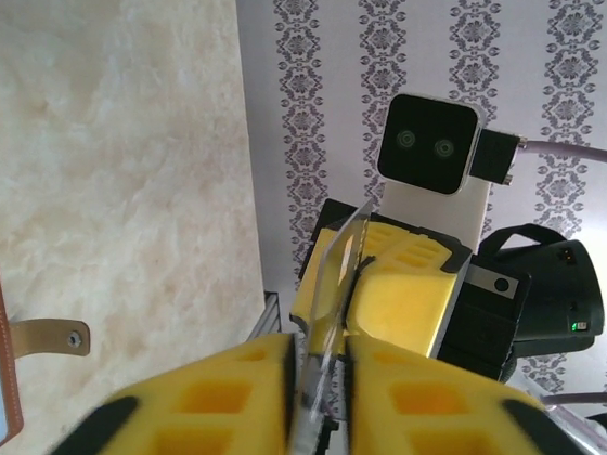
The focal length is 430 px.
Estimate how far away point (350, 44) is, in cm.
65.7
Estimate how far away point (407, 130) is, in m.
0.201
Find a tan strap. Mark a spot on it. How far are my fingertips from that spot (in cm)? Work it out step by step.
Where the fingertips would meet: at (320, 354), depth ≈ 9.4 cm
Tan strap: at (34, 336), depth ≈ 25.1 cm
Forward = object depth − fingertip depth = 25.1 − 9.4 = 15.7 cm
Right of the fingertips ≈ -16.9 cm
Down from the fingertips ≈ 4.8 cm
Total distance = √(forward² + right² + down²) = √(15.7² + (-16.9)² + 4.8²) = 23.6 cm
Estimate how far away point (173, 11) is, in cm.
43.8
